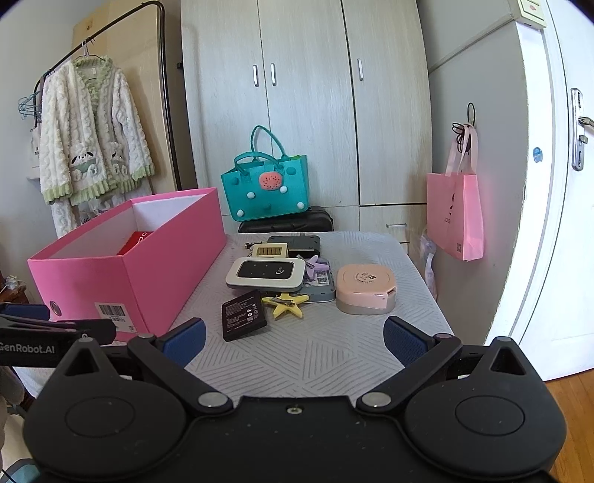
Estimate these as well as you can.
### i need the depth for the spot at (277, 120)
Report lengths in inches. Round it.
Somewhere near 41 in.

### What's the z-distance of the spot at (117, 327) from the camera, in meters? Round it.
I'd say 0.26 m.

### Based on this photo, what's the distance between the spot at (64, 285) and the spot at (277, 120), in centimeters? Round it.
Approximately 101 cm.

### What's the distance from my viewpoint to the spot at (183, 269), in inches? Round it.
Roughly 13 in from the viewpoint.

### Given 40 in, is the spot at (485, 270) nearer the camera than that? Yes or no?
Yes

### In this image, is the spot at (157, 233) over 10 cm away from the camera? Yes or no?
Yes

